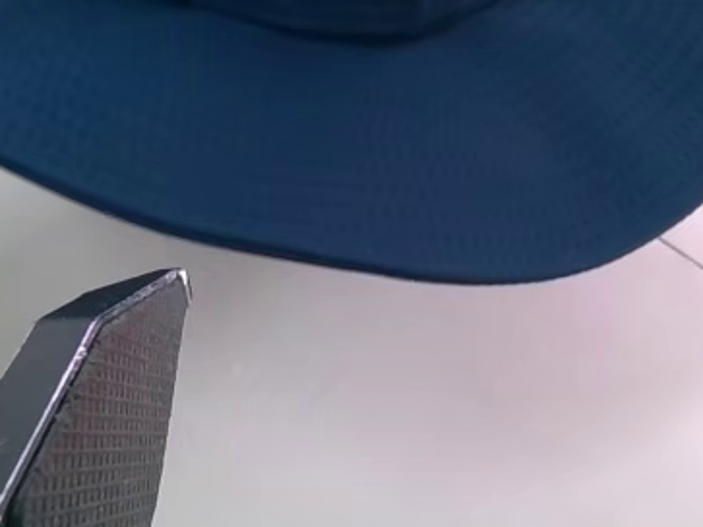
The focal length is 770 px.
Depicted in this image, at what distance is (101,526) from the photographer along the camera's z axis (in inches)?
2.82

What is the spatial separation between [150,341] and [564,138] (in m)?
0.118

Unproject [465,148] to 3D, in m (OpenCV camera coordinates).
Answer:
(0.025, -0.026, 0.169)

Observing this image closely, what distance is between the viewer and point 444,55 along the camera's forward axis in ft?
0.636

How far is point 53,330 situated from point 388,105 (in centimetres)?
11.7

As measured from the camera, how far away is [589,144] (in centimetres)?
17.1

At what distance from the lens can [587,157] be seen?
0.168 meters

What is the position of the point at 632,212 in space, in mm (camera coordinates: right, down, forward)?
(57, -11, 156)

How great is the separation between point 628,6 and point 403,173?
0.088 metres

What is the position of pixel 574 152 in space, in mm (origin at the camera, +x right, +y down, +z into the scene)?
(49, -25, 170)

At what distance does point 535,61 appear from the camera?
0.630ft

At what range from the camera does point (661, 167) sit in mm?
164

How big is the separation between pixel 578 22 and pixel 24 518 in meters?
0.185

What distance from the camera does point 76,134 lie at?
142mm

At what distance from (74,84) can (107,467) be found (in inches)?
4.14

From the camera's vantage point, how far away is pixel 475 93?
18.3cm

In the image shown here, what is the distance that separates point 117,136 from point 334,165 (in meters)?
0.043

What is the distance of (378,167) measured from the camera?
0.527 feet
